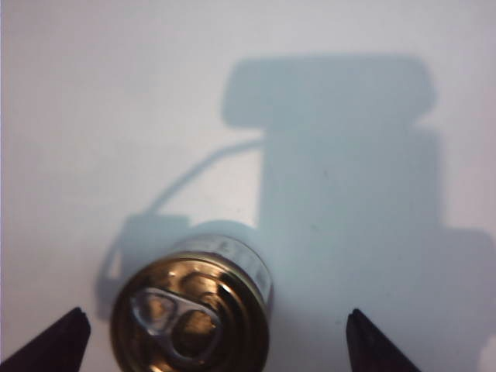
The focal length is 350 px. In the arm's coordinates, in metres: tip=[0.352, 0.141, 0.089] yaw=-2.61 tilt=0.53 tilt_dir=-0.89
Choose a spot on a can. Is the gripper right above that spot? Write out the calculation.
Can: at (191, 311)
Going straight down, the gripper lands at: (231, 296)
Offset right in the picture ≈ -0.013 m
Offset up in the picture ≈ -0.006 m
Picture right, in the arm's axes = (cos(yaw), sin(yaw)) = (cos(-2.61), sin(-2.61)) = (-0.862, -0.507)
Picture up, in the arm's axes = (-sin(yaw), cos(yaw)) = (0.507, -0.862)
Move = offset right * picture right + offset up * picture up = -0.013 * (-0.862, -0.507) + (-0.006) * (0.507, -0.862) = (0.008, 0.012) m
Target = tip + move = (0.352, 0.141) + (0.008, 0.012) = (0.360, 0.153) m
Length of the move = sqrt(0.008^2 + 0.012^2) = 0.014 m
Lined up (within 0.02 m)? 0.014 < 0.02, so yes
